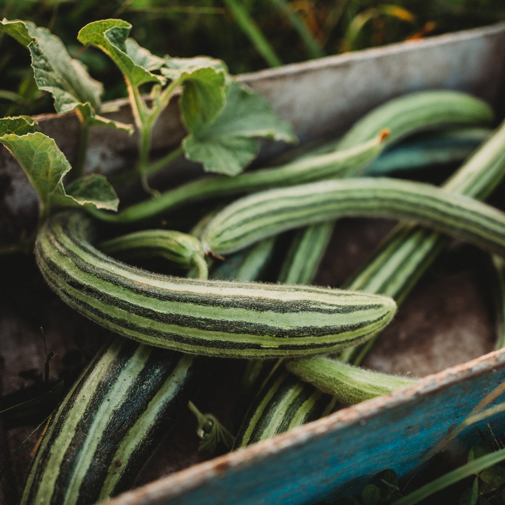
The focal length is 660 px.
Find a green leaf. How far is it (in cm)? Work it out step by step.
Pixel: (235, 133)
Edge pixels: (193, 160), (270, 108)
Span in pixels = √((270 − 193)² + (160 − 108)²) = 93 px
True span ≈ 8.0 cm
Distance from the camera = focal length × true span ÷ span in pixels = 660 × 8.0 ÷ 93 = 56.8 cm
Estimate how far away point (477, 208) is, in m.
0.55
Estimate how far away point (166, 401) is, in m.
0.45
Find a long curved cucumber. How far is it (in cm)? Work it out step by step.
Pixel: (199, 304)
Edge pixels: (40, 268), (368, 336)
Span in pixels = √((368 − 40)² + (336 − 268)²) = 335 px
True span ≈ 22.3 cm
Distance from the camera = focal length × true span ÷ span in pixels = 660 × 22.3 ÷ 335 = 43.9 cm
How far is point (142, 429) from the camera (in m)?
0.44
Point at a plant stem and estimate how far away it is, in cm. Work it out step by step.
Pixel: (81, 150)
Edge pixels: (77, 178), (86, 120)
Span in pixels = √((86 − 77)² + (178 − 120)²) = 59 px
True span ≈ 4.7 cm
Distance from the camera = focal length × true span ÷ span in pixels = 660 × 4.7 ÷ 59 = 52.6 cm
